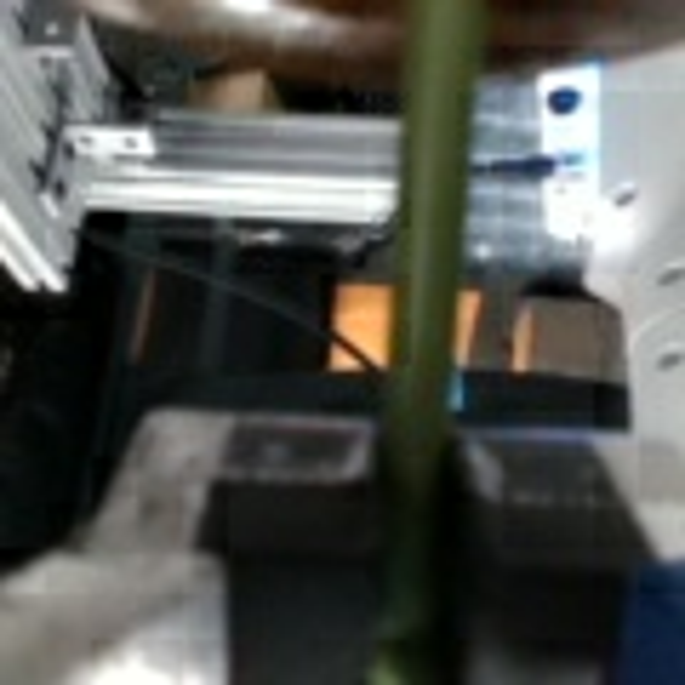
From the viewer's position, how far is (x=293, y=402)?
1121mm

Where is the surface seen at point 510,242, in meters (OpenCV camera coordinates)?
(0.092, -0.083, 0.565)

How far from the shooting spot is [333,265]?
7.014ft

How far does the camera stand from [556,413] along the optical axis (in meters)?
1.09

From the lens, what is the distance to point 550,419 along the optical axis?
1.09 meters

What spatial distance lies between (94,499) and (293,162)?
0.64 metres

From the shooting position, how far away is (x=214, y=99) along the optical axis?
694 millimetres

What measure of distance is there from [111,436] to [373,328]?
53.28 inches

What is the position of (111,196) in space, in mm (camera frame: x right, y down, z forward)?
(-180, -120, 604)

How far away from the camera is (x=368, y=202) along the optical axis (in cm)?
58.3

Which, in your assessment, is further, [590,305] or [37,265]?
[590,305]

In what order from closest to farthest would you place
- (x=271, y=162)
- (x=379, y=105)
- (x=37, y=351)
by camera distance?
(x=271, y=162) < (x=379, y=105) < (x=37, y=351)

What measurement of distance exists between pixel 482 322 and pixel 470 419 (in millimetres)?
1230

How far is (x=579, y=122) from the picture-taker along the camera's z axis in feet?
1.39

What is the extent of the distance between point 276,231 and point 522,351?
69.1cm

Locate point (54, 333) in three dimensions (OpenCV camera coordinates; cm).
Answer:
(-38.4, -4.3, 106.0)

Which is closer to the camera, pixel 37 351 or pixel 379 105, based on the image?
pixel 379 105

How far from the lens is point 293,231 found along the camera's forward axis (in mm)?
2047

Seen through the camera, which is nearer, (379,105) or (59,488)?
(379,105)

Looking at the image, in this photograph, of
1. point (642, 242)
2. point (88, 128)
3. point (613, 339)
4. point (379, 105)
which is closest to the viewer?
point (642, 242)

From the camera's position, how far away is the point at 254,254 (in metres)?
2.13

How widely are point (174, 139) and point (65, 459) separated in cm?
57.7

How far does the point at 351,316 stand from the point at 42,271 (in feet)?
6.23
